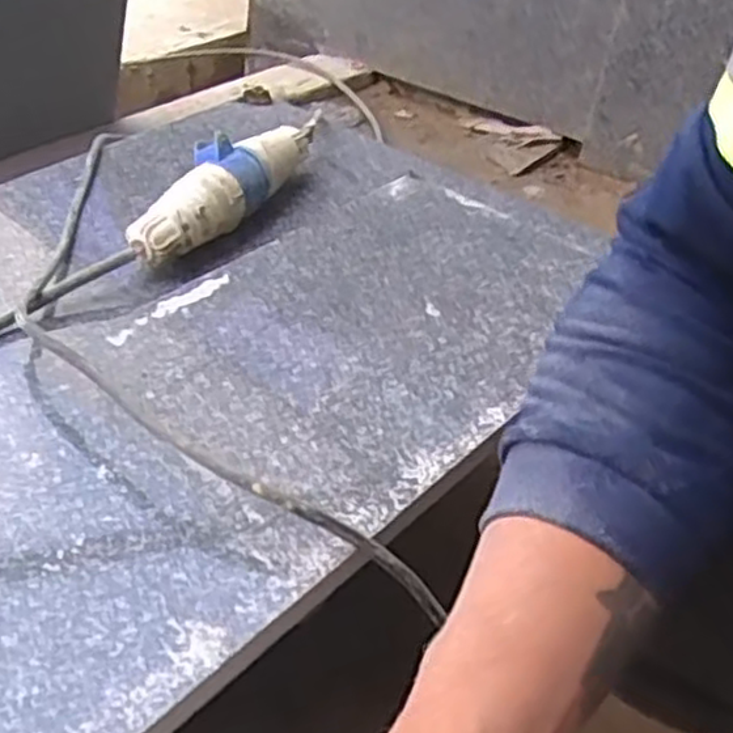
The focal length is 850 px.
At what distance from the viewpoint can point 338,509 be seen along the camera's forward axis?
1.385 feet

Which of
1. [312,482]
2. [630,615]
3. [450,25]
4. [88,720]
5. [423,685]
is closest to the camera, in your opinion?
[423,685]

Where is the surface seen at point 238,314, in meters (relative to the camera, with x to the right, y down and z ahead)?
(-0.080, -0.033, 0.524)

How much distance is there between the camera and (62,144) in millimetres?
1151

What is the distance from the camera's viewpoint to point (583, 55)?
121.4 centimetres

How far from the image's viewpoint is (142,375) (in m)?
0.472

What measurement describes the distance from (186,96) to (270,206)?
71.5cm

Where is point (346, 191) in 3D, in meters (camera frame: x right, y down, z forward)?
(-0.018, -0.143, 0.689)

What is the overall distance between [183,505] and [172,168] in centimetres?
38.8

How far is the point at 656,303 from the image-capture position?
325mm

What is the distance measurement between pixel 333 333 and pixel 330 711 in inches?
9.84

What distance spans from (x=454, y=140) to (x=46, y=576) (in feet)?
3.539

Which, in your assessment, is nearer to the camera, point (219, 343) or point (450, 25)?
point (219, 343)

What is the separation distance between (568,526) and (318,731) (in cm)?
34.6

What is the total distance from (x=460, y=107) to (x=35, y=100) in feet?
2.307

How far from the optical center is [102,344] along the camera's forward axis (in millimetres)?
488

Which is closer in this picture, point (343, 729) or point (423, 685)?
point (423, 685)

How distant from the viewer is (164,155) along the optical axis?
0.713 metres

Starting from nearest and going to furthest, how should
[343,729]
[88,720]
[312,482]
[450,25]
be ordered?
[88,720] → [312,482] → [343,729] → [450,25]

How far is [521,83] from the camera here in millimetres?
1300

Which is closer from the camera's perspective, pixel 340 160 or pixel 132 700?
pixel 132 700

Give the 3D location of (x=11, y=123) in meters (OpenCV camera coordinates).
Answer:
(-0.480, -0.328, 1.076)

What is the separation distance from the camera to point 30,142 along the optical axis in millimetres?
1122
